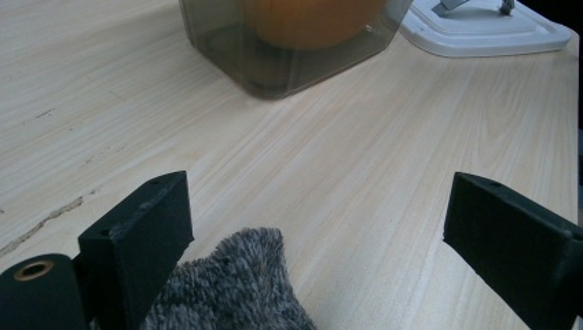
(1) Would you say the cloth at 237,289 sits under 6 centimeters away from the camera?
Solution: no
(2) Distance from camera: which is greater, the surface at 290,219 or the surface at 154,315?
Solution: surface at 290,219
(3) What depth would a depth sensor at the camera report for the surface at 532,156 in cm? Leave out the unit.
Solution: 24.6
(4) When you look at this photo, can you tell me which of the two, the surface at 454,73 or the surface at 454,266, is positioned farther away from the camera that took it?
Solution: surface at 454,73
